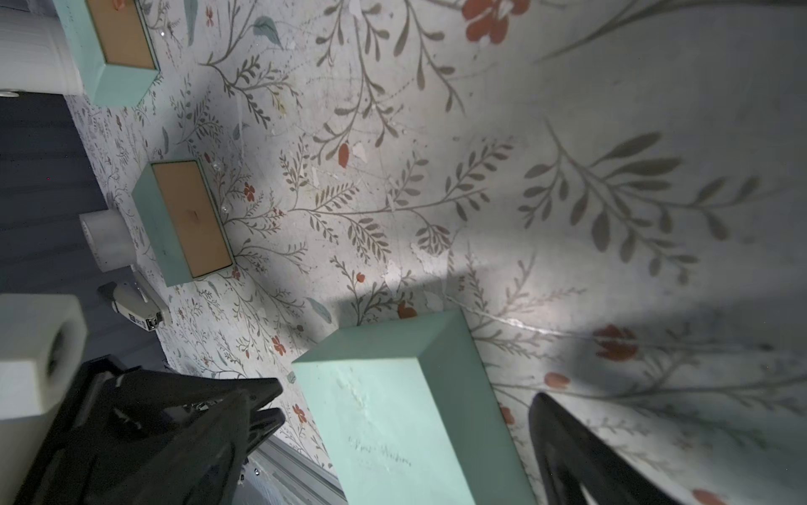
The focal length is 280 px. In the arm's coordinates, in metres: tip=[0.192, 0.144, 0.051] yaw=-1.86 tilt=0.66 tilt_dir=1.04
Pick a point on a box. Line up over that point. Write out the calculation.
Box: at (393, 383)
Going straight down, the gripper lands at: (406, 394)
Gap right in the image ≈ -0.005 m
Gap up in the image ≈ 0.002 m
Image right, in the arm's axes = (cos(yaw), sin(yaw)) = (cos(-1.86), sin(-1.86)) = (-0.285, -0.958)
Image up, in the arm's axes = (-sin(yaw), cos(yaw)) = (0.958, -0.285)
Move = gap right × image right + gap up × image up = -0.005 × (-0.285, -0.958) + 0.002 × (0.958, -0.285) = (0.003, 0.004) m
Goal = tip + move = (0.192, 0.144) + (0.003, 0.004) = (0.195, 0.148) m
Length of the move = √(0.003² + 0.004²) = 0.005 m
Lined up already (within 0.02 m)? 0.005 < 0.02, so yes
